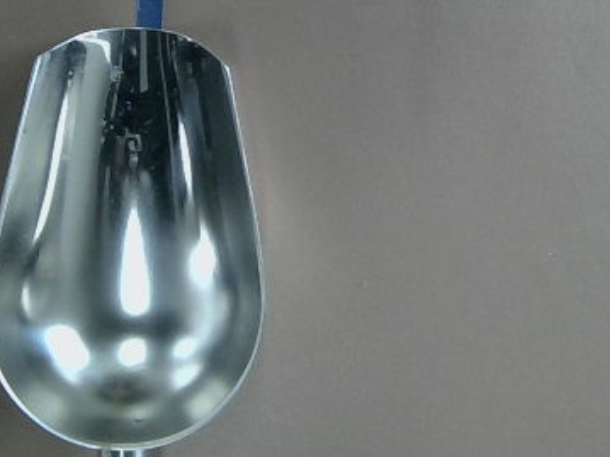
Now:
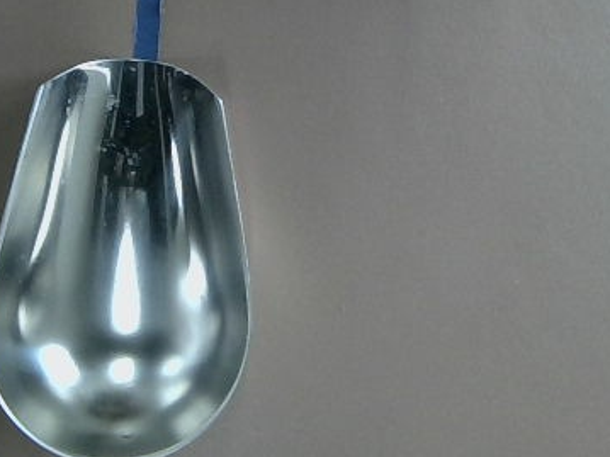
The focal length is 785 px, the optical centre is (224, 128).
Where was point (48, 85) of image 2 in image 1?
[46, 57]
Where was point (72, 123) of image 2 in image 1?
[72, 96]
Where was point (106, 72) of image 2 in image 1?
[105, 44]
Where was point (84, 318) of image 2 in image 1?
[92, 299]
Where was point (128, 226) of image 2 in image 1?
[134, 203]
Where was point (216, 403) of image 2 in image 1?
[230, 384]
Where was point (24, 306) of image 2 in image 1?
[28, 288]
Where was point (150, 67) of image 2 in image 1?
[153, 36]
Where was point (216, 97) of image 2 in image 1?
[223, 65]
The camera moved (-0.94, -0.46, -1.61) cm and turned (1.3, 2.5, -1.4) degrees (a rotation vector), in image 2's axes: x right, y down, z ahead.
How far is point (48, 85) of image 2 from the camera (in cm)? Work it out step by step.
Same point in image 1: (46, 57)
Lens distortion: small
Without the rotation = (46, 57) rotated by (-1.3, -2.5, 1.4) degrees = (12, 69)
Parallax in x = 12 − 48 = -36 px
Pixels from centre = 12 − 224 = -212 px
Depth = (focal length × move right − pixels from centre × move ahead) ÷ parallax = (785 × (-0.94) − (-212) × (-1.61)) ÷ (-36) = (-737.9 − 341.32) ÷ (-36) = -1079.22 ÷ (-36) = 30.0 cm
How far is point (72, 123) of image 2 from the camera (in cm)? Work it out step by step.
Same point in image 1: (72, 96)
Lens distortion: small
Without the rotation = (72, 96) rotated by (-1.3, -2.5, 1.4) degrees = (37, 109)
Parallax in x = 37 − 72 = -35 px
Pixels from centre = 37 − 224 = -187 px
Depth = (focal length × move right − pixels from centre × move ahead) ÷ parallax = (785 × (-0.94) − (-187) × (-1.61)) ÷ (-35) = (-737.9 − 301.07) ÷ (-35) = -1038.97 ÷ (-35) = 29.7 cm
